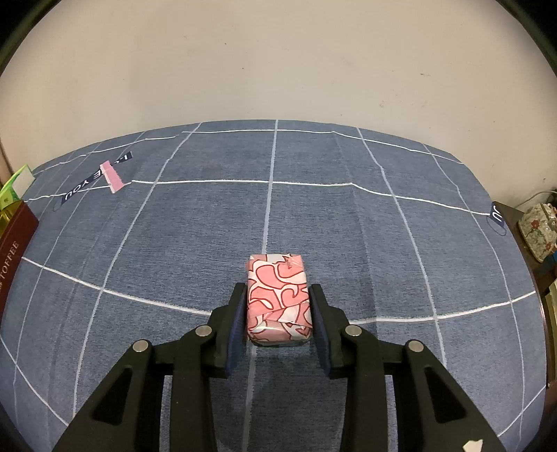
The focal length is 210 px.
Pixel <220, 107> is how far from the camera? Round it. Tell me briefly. 0.29 m or so.
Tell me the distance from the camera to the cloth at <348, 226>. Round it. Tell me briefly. 0.16 m.
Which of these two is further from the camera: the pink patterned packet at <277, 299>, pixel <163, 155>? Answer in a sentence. Pixel <163, 155> is further.
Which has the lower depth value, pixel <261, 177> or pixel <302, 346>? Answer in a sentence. I'd say pixel <302, 346>.
